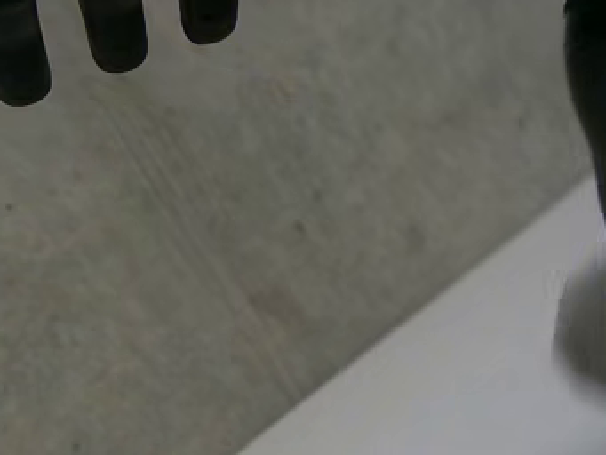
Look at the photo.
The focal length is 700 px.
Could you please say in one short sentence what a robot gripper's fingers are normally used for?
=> They are used for grasping and holding objects.
In this picture, how far from the camera is the spot at pixel 194,297? Reply in plain English.
=> From where the picture was taken, the spot at pixel 194,297 is about 67.5 cm away.
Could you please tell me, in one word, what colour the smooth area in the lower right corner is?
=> White
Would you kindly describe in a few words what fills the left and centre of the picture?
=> A grey, faintly mottled surface
Is it the spot at 16,372 or the spot at pixel 331,285 that's closer to the camera? Reply in plain English.
=> The nearer to the camera, of the spot at 16,372 and the spot at pixel 331,285, is the spot at 16,372.
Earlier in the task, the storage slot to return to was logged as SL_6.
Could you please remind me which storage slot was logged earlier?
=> Slot SL_6
